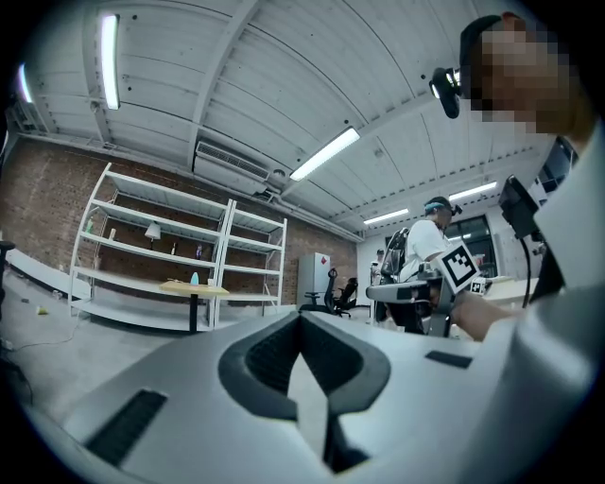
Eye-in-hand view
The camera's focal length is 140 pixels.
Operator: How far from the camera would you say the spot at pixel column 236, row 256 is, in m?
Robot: The camera sees the spot at pixel column 236, row 256 at a depth of 2.532 m.
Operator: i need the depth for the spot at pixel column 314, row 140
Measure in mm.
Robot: The z-distance from the camera to the spot at pixel column 314, row 140 is 1911 mm.
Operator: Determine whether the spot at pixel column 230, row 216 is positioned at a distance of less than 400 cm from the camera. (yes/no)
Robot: Yes
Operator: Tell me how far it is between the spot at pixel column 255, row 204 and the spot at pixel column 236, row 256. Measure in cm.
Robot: distance from the spot at pixel column 255, row 204 to the spot at pixel column 236, row 256 is roughly 121.5 cm
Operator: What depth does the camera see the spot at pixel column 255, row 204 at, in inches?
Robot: The z-distance from the camera to the spot at pixel column 255, row 204 is 118.6 in.
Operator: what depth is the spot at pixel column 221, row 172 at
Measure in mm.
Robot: From the lens, the spot at pixel column 221, row 172 is about 2137 mm away.
